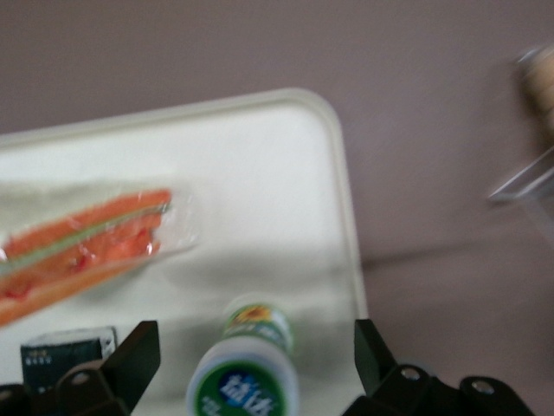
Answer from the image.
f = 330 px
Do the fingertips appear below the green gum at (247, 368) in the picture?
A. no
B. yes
A
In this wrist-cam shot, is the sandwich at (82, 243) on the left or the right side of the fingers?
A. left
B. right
A
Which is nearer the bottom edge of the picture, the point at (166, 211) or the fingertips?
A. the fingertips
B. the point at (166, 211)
A
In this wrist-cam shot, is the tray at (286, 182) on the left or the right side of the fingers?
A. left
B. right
B
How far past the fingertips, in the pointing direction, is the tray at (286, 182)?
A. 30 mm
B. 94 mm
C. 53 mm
B
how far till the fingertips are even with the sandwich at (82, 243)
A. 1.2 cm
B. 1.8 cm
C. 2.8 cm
C
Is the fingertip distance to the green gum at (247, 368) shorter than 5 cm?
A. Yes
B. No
A
